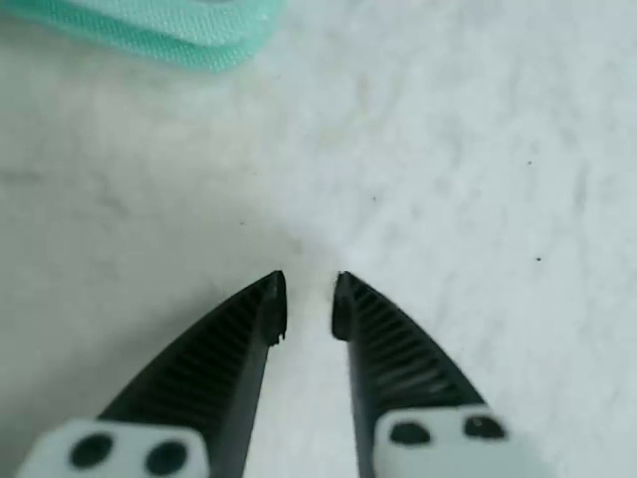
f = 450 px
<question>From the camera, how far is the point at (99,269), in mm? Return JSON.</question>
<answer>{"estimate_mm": 122}</answer>
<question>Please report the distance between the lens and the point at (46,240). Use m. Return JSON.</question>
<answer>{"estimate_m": 0.119}</answer>
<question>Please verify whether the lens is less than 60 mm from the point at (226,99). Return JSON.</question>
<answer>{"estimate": false}</answer>
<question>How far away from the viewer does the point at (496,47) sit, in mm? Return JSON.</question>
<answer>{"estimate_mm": 153}</answer>
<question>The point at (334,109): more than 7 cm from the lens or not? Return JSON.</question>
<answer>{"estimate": true}</answer>
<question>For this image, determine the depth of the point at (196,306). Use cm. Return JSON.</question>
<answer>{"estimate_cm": 12.8}</answer>
